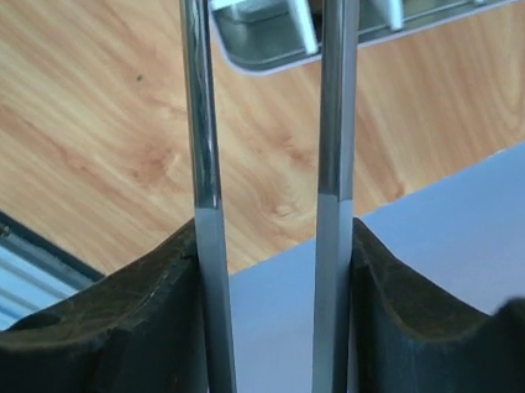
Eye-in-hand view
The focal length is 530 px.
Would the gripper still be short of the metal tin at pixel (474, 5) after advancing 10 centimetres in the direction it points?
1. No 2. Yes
2

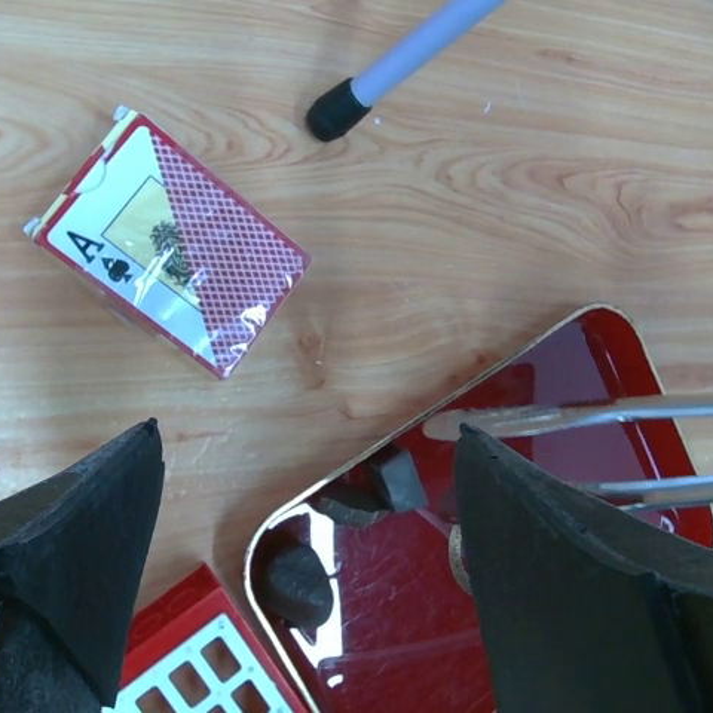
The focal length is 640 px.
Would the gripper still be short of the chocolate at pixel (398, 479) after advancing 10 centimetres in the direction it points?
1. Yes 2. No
2

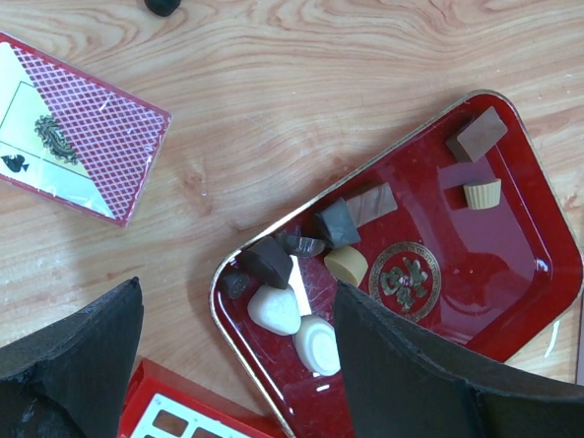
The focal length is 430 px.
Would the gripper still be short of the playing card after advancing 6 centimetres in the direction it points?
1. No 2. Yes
2

